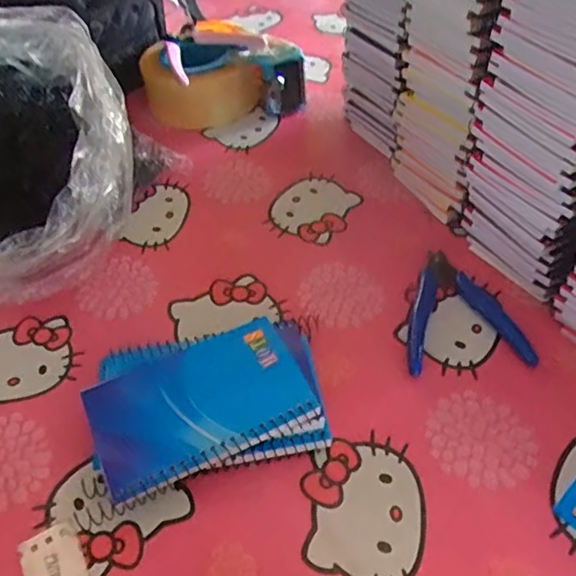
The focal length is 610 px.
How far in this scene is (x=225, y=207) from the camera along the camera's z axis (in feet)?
1.745

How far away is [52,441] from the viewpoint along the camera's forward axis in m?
0.390

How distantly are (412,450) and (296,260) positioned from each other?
18.3 cm

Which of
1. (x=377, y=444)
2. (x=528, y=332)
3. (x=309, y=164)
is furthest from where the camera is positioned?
(x=309, y=164)

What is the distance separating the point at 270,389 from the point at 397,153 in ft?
0.907

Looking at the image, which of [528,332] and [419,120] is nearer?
[528,332]

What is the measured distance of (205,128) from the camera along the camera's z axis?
62.1cm

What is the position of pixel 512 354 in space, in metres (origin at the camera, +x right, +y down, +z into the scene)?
(0.156, 0.046, 0.421)

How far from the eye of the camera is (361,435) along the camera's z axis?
14.97 inches

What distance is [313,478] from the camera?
1.199 ft

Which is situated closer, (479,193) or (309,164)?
(479,193)

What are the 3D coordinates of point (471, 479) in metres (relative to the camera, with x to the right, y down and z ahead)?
(0.109, 0.113, 0.360)

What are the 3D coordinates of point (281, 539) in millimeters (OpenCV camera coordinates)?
(-4, 141, 341)

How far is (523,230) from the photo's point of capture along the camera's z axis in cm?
43.8

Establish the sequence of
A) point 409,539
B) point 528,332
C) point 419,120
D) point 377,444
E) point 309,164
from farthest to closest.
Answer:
point 309,164, point 419,120, point 528,332, point 377,444, point 409,539

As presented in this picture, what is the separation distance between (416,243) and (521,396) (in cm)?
15.3

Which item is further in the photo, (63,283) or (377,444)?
(63,283)

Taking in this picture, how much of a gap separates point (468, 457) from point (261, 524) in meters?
0.131

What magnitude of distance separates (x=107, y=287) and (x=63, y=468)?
149mm

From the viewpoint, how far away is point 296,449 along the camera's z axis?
36.9 cm

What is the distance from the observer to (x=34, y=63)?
477 millimetres

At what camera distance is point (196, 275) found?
1.562ft

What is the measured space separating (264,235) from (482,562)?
0.964 ft
